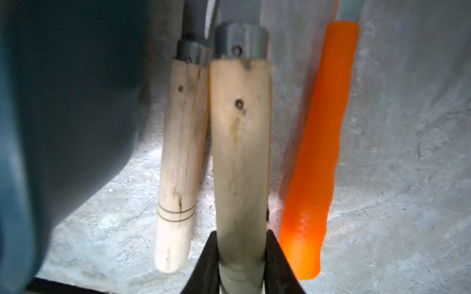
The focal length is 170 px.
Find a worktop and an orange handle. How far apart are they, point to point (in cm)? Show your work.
Worktop: pixel (395, 152), depth ≈ 10.2 cm
Orange handle: pixel (318, 142), depth ≈ 8.9 cm
Difference in the image plane ≈ 5.4 cm
Depth difference = 10.2 - 8.9 = 1.3 cm
Total distance = sqrt(difference in the image plane^2 + depth difference^2) = sqrt(5.4^2 + 1.3^2) = 5.6 cm
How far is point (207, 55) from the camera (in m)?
0.08
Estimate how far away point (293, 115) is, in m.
0.10
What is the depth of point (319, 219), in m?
0.10
